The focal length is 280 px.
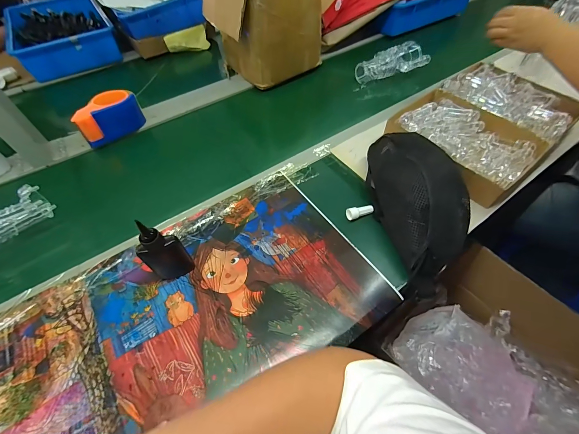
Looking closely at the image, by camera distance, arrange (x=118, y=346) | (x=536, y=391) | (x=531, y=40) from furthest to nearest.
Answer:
1. (x=536, y=391)
2. (x=531, y=40)
3. (x=118, y=346)

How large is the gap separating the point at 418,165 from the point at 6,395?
66.0 cm

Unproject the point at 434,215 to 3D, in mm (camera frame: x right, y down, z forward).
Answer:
(216, -2, 412)

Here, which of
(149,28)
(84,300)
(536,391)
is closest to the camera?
(84,300)

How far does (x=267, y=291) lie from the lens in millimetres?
427

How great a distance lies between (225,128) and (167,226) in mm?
419

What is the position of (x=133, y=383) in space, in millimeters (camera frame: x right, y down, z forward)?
(-202, 216, 358)

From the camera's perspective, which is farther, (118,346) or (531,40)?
(531,40)

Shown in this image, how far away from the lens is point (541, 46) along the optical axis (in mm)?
530

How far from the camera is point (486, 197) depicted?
0.50 metres

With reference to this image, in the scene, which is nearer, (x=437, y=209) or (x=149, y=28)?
(x=437, y=209)

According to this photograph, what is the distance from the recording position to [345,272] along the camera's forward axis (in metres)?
0.44

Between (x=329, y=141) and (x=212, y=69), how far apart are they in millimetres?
613

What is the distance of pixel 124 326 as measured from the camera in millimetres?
401

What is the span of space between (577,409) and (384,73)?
2.956ft

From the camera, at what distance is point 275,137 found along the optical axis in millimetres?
863

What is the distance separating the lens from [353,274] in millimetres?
437

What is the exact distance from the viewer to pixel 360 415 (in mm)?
238

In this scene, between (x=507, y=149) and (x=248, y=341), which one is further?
(x=507, y=149)

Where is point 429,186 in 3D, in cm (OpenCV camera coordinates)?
(21.3, -4.6, 41.8)

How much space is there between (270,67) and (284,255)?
0.53 metres

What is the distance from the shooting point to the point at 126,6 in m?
0.80

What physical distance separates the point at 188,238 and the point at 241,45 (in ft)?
1.79
